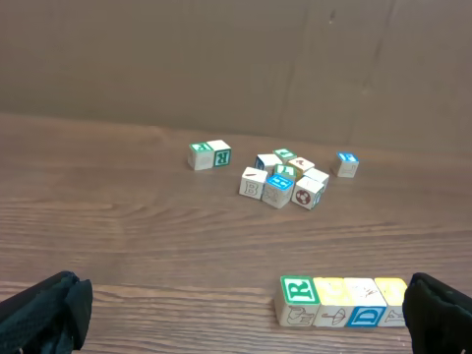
### On which side should I place a label so it stays clear of the pale yellow cube @ <333, 314>, left or right?
left

### Was the camera aimed too far left to have the pale yellow cube @ <333, 314> centred?
yes

